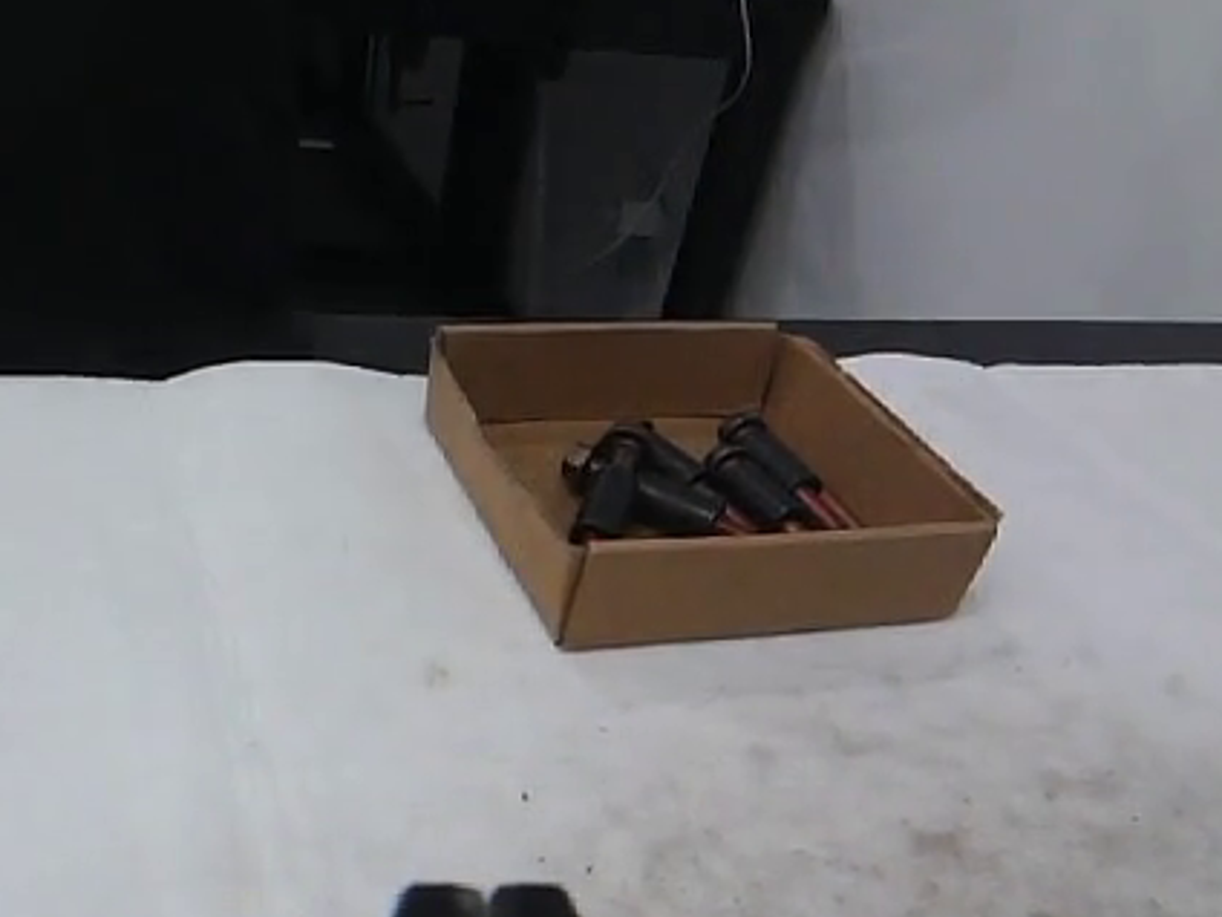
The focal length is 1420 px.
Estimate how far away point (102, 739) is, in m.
0.379
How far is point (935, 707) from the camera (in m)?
0.453
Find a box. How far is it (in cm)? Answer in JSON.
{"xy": [520, 393], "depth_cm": 55.9}
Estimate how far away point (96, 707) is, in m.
0.389
